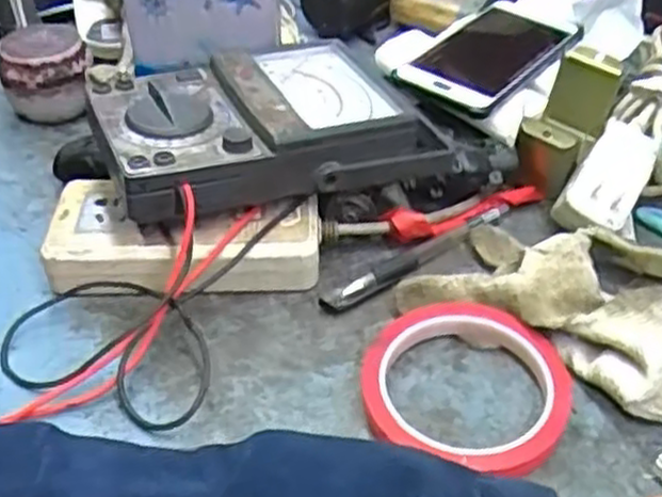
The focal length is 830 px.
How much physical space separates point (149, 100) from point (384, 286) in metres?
0.169

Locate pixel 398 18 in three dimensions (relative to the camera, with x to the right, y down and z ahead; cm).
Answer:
(5.5, -18.9, 68.2)

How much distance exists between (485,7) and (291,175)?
0.948 feet

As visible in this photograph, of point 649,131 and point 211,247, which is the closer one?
point 211,247

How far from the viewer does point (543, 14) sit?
670 millimetres

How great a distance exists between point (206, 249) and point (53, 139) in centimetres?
21.6

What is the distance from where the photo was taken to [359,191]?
0.485m

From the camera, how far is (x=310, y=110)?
0.489 m

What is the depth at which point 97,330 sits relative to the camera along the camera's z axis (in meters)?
0.448

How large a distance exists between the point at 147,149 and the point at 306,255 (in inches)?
3.93

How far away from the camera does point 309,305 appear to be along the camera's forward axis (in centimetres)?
45.7

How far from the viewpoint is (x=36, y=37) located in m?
0.587

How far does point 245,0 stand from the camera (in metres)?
0.514

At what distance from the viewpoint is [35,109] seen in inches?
22.94

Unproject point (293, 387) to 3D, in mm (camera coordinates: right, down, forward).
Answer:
(-19, 70, 418)

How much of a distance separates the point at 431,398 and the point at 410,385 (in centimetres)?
1.2

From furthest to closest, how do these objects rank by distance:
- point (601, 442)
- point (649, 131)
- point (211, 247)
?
point (649, 131)
point (211, 247)
point (601, 442)

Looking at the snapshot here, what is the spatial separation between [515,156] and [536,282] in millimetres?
109

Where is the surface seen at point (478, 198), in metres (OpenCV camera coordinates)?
(0.092, -0.031, 0.515)

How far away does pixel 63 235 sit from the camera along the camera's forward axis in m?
0.453

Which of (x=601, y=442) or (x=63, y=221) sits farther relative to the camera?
(x=63, y=221)

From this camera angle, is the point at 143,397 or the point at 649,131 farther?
the point at 649,131

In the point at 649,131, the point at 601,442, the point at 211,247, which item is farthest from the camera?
the point at 649,131
